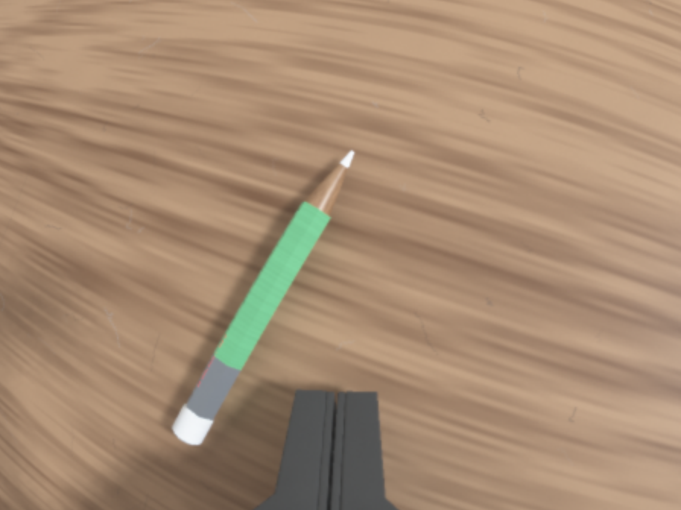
In this image, the depth of the pencil located at (259, 307) is roughly one hundred thirty-three millimetres.
Relative to the camera, pixel (411, 308) sits at a depth of one hundred thirty-three millimetres.
The distance from the camera to pixel (637, 82) is one hundred twenty-nine millimetres.
In the real scene, pixel (459, 14) and the pencil located at (259, 307) are separated by one hundred twenty millimetres, point to point.
Looking through the camera, pixel (538, 287) is about one hundred twenty-six millimetres away.
The camera sees pixel (611, 52) at a depth of one hundred thirty-three millimetres.
Taking depth into account, pixel (538, 287) and pixel (484, 96) are sixty-three millimetres apart.
